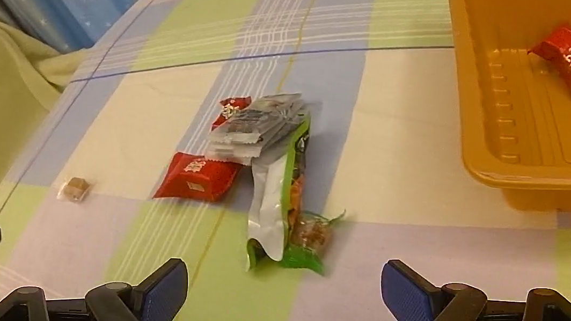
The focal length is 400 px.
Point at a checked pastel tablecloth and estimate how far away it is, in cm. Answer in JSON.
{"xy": [393, 24], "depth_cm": 35.9}
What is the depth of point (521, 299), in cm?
17.9
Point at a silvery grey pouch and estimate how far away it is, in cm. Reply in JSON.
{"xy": [258, 126], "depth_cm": 26.9}
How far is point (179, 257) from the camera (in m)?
0.269
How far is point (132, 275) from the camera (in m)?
0.271
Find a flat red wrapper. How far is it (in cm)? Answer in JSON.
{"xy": [199, 177], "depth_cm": 27.4}
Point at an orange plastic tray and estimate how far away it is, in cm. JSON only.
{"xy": [478, 100], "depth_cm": 18.8}
